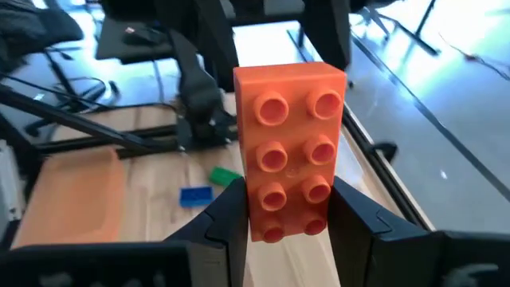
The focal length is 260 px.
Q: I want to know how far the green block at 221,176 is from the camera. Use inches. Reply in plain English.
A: The distance from the camera to the green block at 221,176 is 21.6 inches.
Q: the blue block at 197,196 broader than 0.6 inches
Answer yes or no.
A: Yes.
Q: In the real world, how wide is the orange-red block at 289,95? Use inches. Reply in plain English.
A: The real-world width of the orange-red block at 289,95 is close to 1.2 inches.
